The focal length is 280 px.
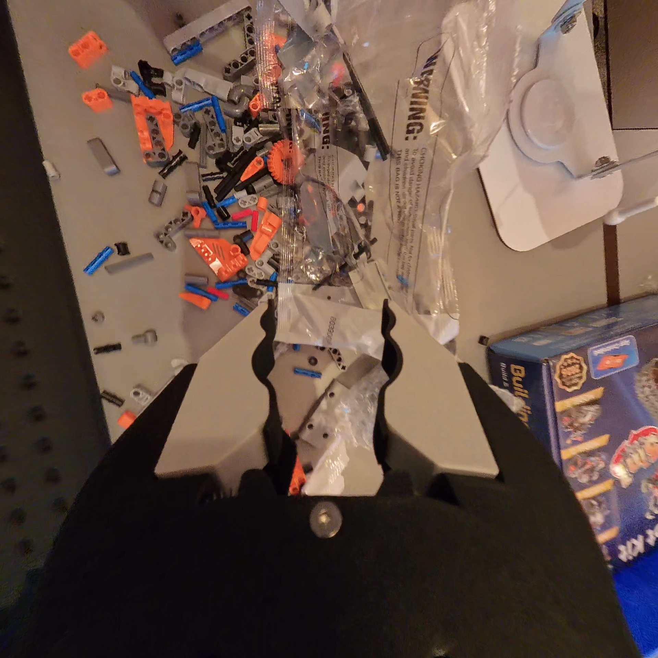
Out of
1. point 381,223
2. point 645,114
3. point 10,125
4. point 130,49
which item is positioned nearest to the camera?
point 381,223

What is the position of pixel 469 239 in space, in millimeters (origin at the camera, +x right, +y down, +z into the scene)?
(136, -87, 268)

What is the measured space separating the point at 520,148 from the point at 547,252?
10.6 centimetres

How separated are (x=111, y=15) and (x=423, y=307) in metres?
0.29

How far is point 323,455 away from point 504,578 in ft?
0.72

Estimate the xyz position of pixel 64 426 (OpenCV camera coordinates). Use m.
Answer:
(-0.177, 0.066, 0.185)

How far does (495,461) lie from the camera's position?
6.3 centimetres

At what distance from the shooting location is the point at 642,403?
0.813 ft

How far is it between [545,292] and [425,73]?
0.874 feet

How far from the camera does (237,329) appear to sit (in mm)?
107

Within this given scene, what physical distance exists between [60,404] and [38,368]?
0.03m

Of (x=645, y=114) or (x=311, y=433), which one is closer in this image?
(x=311, y=433)

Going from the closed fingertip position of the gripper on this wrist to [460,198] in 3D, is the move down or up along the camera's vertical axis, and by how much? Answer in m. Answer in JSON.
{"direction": "up", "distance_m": 0.110}

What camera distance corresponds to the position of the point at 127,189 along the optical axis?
0.20 m

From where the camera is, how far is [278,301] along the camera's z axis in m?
0.21

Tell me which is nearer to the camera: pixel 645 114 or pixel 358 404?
pixel 358 404

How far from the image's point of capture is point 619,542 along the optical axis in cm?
25.3

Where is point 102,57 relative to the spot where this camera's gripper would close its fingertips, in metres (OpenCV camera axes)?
(-0.158, -0.174, 0.040)

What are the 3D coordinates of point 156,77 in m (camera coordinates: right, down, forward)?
(-0.124, -0.181, 0.198)

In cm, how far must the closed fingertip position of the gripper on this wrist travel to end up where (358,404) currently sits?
13.1

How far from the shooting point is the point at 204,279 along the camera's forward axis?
0.691ft

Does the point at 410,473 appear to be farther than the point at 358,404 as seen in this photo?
No

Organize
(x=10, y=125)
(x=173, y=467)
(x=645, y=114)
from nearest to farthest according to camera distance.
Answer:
(x=173, y=467) < (x=10, y=125) < (x=645, y=114)

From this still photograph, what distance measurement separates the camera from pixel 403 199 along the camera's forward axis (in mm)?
134

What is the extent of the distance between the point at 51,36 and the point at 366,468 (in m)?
0.40

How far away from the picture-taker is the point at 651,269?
0.32 metres

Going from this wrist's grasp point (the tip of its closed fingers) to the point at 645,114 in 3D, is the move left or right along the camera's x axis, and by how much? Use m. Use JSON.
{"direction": "right", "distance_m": 0.350}
